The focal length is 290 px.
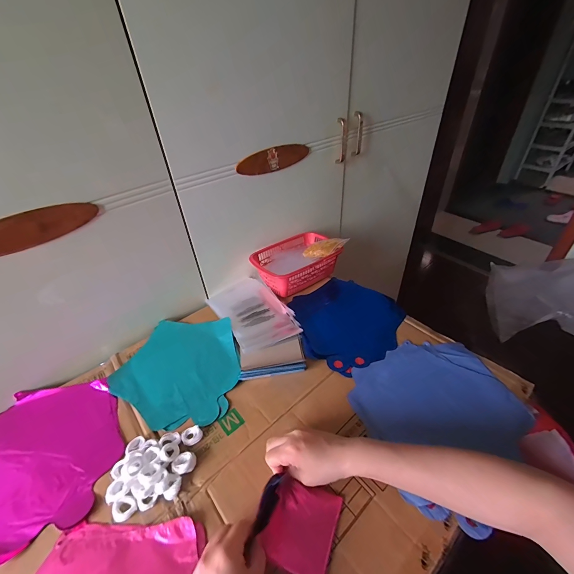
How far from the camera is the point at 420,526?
360mm

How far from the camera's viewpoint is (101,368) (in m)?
0.574

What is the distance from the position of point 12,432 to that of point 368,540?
1.893 ft

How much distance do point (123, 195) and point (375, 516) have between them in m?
0.722

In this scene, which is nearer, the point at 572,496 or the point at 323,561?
the point at 572,496

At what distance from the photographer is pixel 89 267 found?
1.980 ft

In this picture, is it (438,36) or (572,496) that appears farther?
(438,36)

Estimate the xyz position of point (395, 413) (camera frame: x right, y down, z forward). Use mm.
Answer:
(179, 209, 480)

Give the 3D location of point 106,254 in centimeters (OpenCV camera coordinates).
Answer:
(-38.6, -6.9, 61.9)

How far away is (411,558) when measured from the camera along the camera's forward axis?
337mm

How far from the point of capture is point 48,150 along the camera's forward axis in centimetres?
59.9

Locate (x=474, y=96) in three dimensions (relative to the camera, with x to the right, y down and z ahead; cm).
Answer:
(140.6, -142.9, 217.0)

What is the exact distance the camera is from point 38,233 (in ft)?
1.395

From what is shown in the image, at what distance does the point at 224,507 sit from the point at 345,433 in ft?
0.640

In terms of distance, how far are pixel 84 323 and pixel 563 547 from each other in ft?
2.516

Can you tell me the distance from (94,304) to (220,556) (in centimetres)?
52.2

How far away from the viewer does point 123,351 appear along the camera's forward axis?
1.976ft

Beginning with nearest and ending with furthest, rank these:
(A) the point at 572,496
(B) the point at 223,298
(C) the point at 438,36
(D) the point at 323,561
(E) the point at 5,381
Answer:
(A) the point at 572,496 → (D) the point at 323,561 → (E) the point at 5,381 → (B) the point at 223,298 → (C) the point at 438,36

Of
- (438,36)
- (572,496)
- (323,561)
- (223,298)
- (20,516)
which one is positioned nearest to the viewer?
(572,496)

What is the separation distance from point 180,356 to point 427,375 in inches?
18.59

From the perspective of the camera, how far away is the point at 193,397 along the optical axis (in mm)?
501

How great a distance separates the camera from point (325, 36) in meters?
0.639
